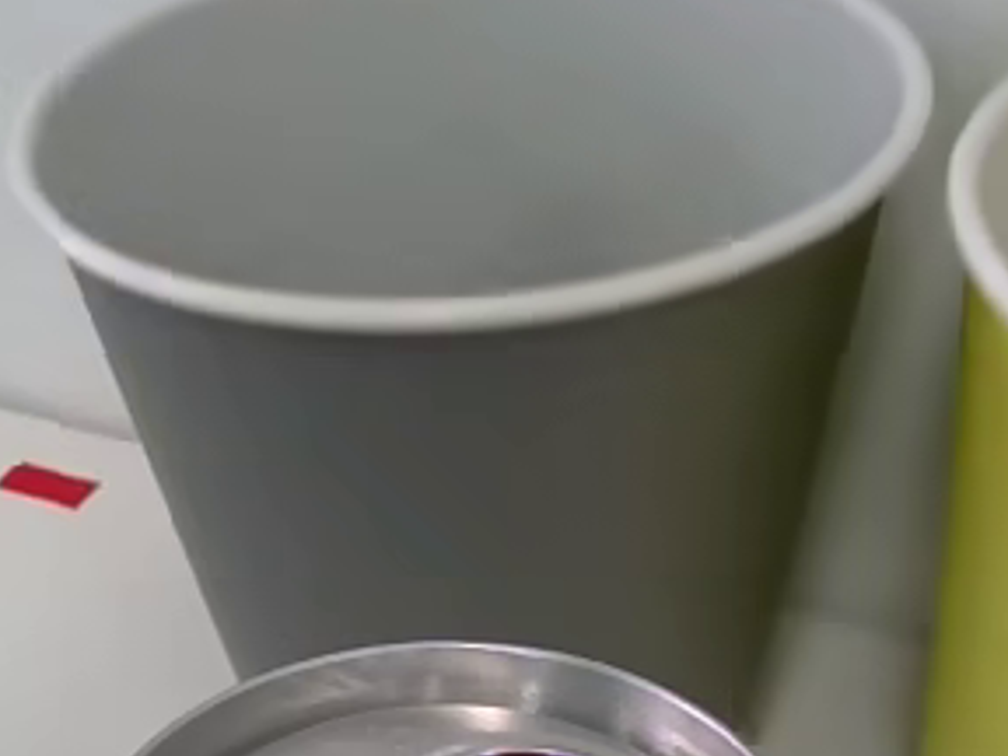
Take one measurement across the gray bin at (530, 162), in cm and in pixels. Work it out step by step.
Actual size ≈ 16.1 cm
Edge pixels: (78, 275), (845, 341)
Apparent size = √((845 - 78)² + (341 - 275)²) = 770 px
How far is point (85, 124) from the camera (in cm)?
33.7
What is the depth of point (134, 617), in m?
0.53
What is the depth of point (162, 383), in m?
0.29
